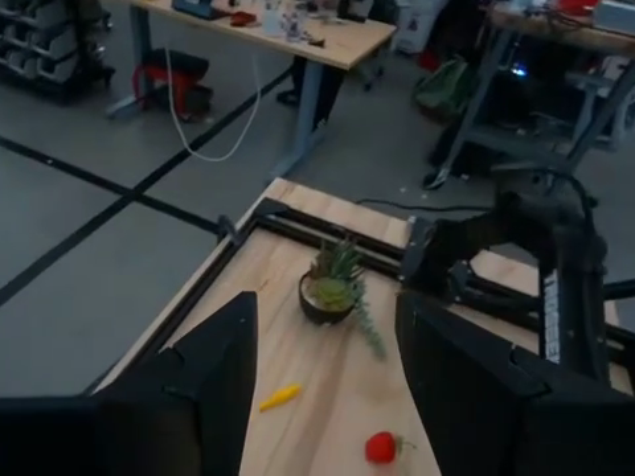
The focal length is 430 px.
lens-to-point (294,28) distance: 211cm
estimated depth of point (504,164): 293cm
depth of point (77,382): 139cm
